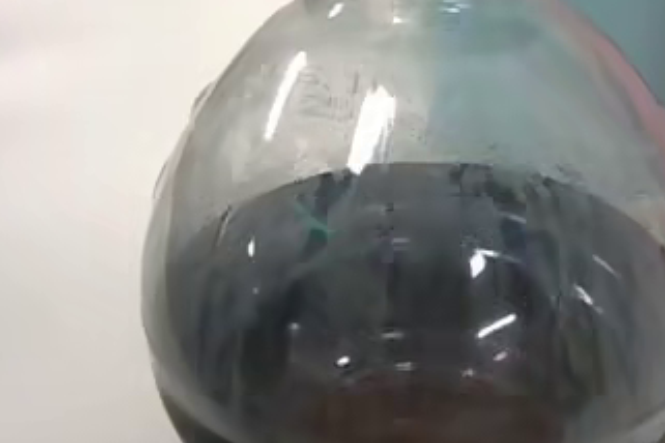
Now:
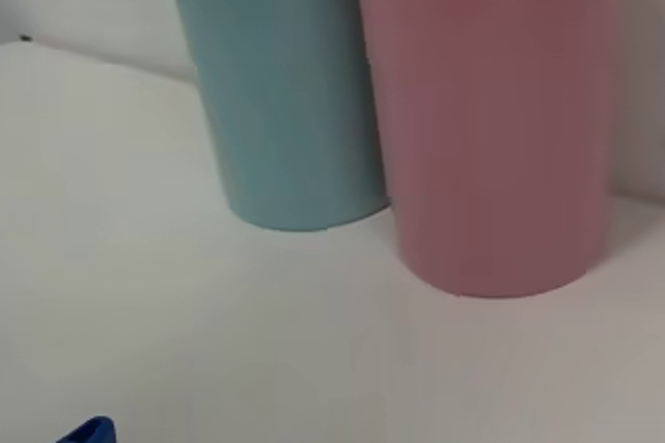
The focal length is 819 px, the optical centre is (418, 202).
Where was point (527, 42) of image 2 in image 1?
out of view
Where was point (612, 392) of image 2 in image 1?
out of view
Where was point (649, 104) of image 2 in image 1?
out of view
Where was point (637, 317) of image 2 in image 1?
out of view
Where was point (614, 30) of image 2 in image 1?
out of view
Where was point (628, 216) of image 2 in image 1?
out of view
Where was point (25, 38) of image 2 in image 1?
out of view
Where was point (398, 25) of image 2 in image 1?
out of view
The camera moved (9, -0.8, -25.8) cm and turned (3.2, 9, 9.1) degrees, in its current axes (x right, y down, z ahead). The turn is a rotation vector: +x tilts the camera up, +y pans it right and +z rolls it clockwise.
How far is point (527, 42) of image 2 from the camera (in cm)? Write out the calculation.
In image 1: out of view, so can't triangulate
Depth ~ 42.4 cm
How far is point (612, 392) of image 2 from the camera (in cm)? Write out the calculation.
In image 1: out of view, so can't triangulate
Depth ~ 43.4 cm
